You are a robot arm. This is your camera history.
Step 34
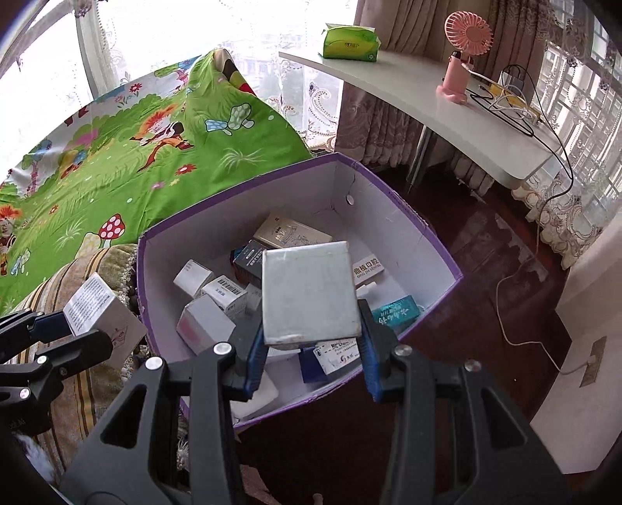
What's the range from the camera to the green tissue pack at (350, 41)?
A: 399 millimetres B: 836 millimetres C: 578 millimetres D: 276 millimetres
A

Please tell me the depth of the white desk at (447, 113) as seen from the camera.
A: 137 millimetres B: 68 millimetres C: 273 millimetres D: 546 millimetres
C

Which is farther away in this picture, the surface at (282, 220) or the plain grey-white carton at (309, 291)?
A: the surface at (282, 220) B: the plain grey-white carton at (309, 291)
A

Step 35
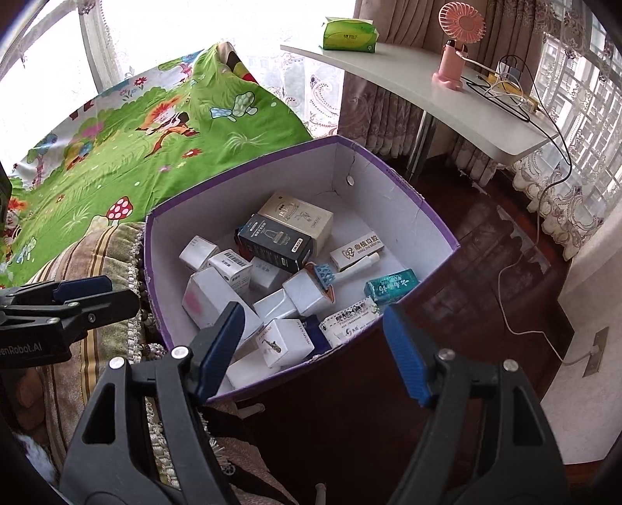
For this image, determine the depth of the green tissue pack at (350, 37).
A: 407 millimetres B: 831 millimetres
A

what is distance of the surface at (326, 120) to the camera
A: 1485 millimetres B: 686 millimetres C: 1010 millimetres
C

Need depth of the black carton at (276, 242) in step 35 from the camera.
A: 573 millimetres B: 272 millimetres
B

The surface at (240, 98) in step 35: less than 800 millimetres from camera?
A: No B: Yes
B

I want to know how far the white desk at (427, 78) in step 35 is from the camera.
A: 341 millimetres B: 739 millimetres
A

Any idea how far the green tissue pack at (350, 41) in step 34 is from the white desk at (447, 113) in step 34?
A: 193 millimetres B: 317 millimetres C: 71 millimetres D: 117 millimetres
B

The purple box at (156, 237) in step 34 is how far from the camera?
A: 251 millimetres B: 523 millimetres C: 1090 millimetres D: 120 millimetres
A

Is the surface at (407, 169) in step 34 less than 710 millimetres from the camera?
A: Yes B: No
B

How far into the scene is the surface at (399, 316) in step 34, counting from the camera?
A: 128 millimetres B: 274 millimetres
B

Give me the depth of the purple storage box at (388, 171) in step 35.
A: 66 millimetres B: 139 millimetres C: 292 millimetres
C

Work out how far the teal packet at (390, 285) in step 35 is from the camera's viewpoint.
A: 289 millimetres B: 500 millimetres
A

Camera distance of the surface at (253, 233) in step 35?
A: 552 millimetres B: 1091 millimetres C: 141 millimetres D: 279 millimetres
D

